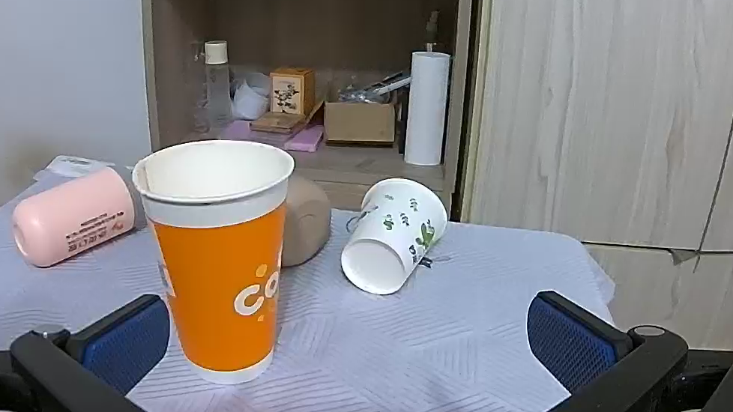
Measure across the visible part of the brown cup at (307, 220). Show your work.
Actual span ≈ 6.8 cm
Opposite edges: (304, 263), (310, 180)
Span in pixels = √((310 - 304)² + (263 - 180)²) = 83 px
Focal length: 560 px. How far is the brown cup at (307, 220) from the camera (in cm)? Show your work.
Depth = focal length · actual span / span in pixels = 560 · 6.8 / 83 = 45.9 cm
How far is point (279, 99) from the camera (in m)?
1.012
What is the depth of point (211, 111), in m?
1.001
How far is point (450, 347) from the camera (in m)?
0.365
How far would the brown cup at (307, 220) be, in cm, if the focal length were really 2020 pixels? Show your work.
Depth = focal length · actual span / span in pixels = 2020 · 6.8 / 83 = 165.5 cm
